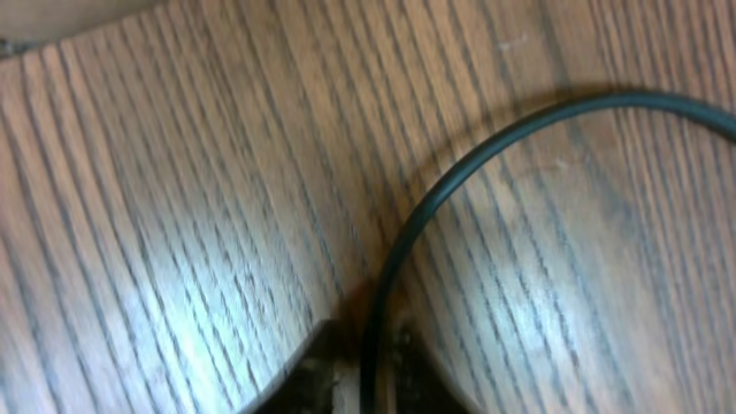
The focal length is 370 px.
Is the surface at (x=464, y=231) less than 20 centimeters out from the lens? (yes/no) Yes
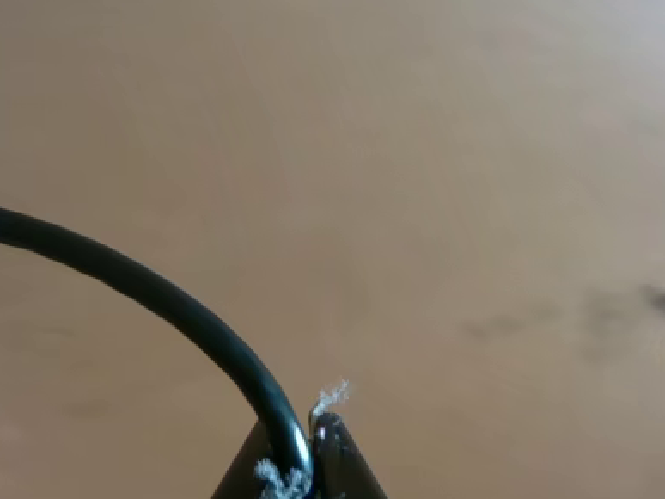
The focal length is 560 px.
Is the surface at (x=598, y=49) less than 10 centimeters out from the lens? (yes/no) No
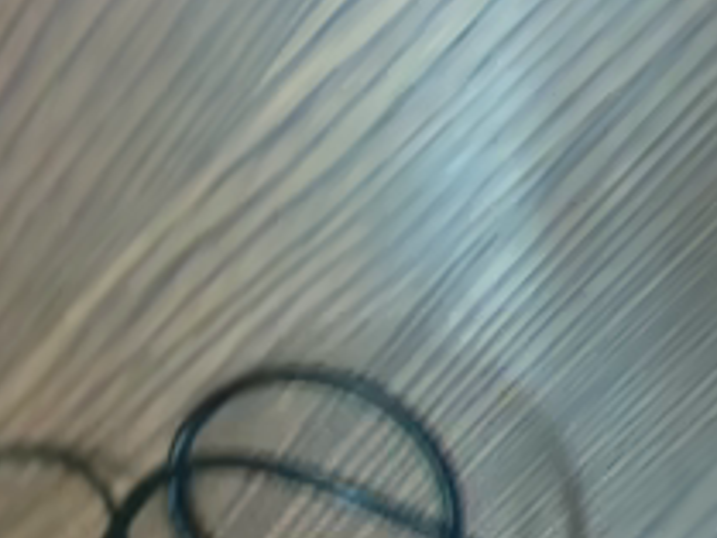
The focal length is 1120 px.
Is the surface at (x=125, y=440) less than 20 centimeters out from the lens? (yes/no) No
